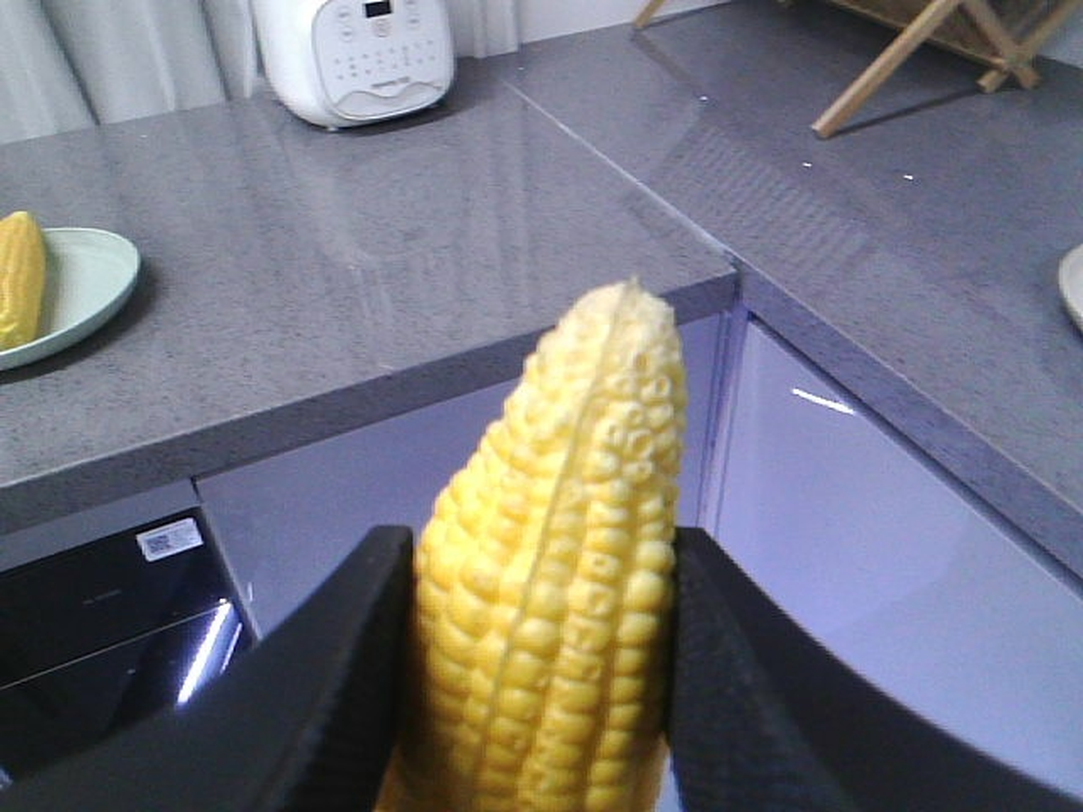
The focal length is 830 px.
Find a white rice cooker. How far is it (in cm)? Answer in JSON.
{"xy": [364, 60], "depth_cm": 91.6}
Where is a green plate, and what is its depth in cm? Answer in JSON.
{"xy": [85, 271], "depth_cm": 71.4}
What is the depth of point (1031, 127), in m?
0.866
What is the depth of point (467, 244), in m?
0.752
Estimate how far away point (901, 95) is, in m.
0.956
